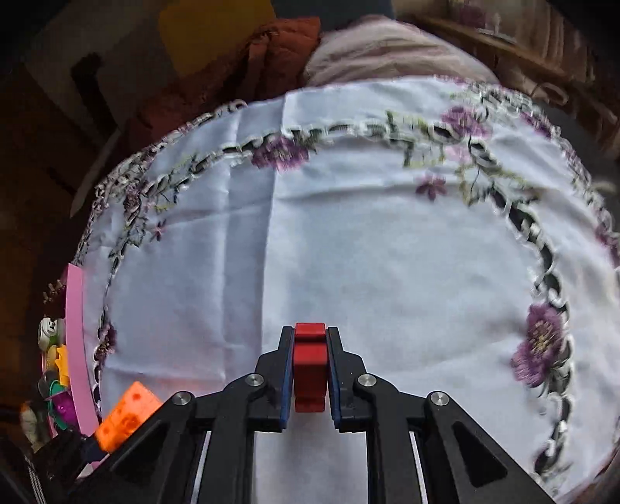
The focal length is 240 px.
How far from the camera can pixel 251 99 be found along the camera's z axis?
403mm

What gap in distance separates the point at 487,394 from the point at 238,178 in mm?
270

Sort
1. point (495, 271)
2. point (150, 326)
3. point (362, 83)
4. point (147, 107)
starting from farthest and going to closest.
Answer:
point (147, 107)
point (362, 83)
point (150, 326)
point (495, 271)

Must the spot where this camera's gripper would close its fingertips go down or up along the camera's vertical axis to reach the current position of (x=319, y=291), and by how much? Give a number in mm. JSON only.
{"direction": "up", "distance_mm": 23}

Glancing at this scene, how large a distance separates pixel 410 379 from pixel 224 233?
0.582 ft

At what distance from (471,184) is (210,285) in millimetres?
232

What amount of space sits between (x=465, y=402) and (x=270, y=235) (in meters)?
0.180

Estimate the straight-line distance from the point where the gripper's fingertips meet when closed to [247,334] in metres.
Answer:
0.050

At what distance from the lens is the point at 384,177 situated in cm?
17.8

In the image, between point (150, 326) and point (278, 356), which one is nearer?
point (278, 356)

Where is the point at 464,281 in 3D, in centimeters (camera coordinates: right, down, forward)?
(10.4, 0.7, 13.4)

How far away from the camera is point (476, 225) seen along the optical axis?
5.74 inches

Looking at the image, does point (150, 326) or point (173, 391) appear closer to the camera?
point (173, 391)

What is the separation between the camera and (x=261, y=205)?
0.636ft

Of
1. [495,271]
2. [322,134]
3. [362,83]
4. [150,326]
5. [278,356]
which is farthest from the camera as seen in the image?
[362,83]

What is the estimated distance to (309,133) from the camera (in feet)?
0.716

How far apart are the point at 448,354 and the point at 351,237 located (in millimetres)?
102

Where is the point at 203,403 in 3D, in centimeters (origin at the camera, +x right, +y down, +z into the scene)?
(-3.5, 4.4, 6.6)

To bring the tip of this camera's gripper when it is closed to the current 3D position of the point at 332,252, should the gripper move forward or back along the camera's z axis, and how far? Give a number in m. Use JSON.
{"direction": "forward", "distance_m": 0.035}

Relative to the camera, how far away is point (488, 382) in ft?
0.344

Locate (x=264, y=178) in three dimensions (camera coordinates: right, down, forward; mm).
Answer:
(-41, -85, 206)

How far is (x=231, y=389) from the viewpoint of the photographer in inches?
2.72

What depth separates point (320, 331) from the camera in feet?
0.363

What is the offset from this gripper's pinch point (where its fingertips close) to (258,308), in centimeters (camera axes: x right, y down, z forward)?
(-3.6, -1.1, 3.1)

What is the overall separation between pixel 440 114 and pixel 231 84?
45.6cm

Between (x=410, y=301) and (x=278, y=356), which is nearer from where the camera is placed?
(x=278, y=356)

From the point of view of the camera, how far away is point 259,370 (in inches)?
3.35
